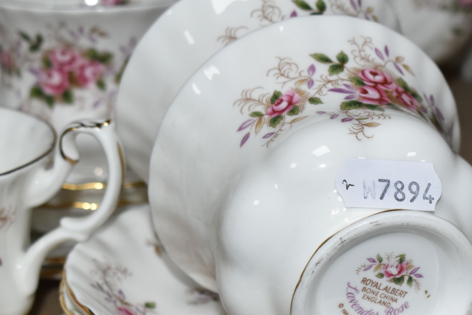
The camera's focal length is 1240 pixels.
range to the teacup at (296, 194): 300mm.
distance the teacup handle at (54, 185) to the teacup at (296, 194): 91mm.
deeper of the white adhesive label and the teacup handle at (54, 185): The teacup handle.
sensor-to-pixel (441, 226) distance: 294mm.
the white adhesive label at (388, 184) to pixel (310, 65) straight line: 50mm.
distance camera to pixel (106, 241): 384mm.
